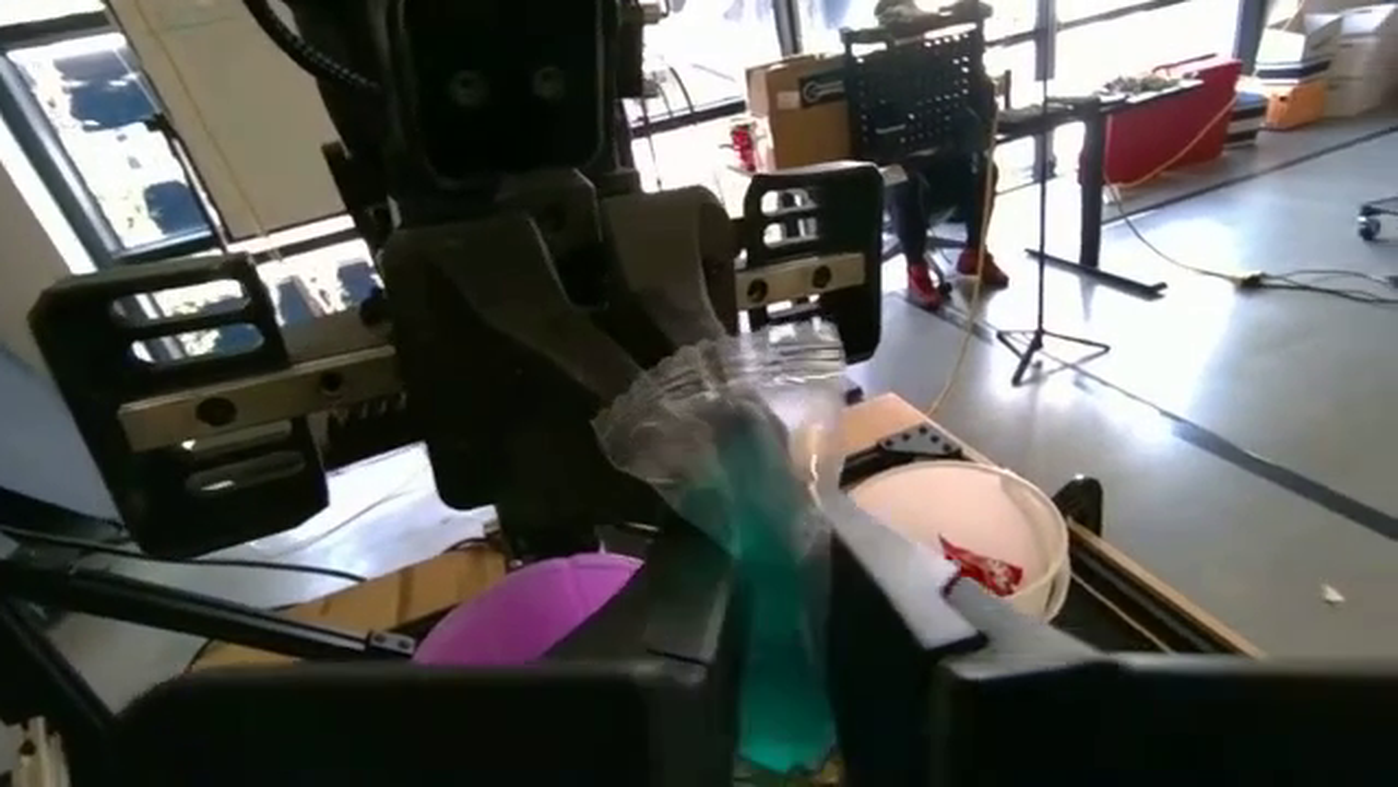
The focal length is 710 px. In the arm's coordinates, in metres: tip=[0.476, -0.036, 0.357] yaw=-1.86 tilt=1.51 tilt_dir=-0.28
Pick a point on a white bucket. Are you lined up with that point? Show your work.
White bucket: at (964, 501)
Going straight down, the gripper lands at: (782, 514)
Error right in the picture: about 0.124 m
Error up in the picture: about 0.338 m
Picture right, in the arm's axes = (cos(yaw), sin(yaw)) = (cos(-1.86), sin(-1.86)) = (-0.285, -0.958)
Picture up, in the arm's axes = (-sin(yaw), cos(yaw)) = (0.958, -0.285)
Move = error right * picture right + error up * picture up = 0.124 * (-0.285, -0.958) + 0.338 * (0.958, -0.285) = (0.288, -0.215) m
New position = tip + move = (0.476, -0.036) + (0.288, -0.215) = (0.764, -0.251) m
Length of the move = sqrt(0.288^2 + (-0.215)^2) = 0.359 m
Lined up (within 0.02 m)? 0.359 >= 0.02, so no
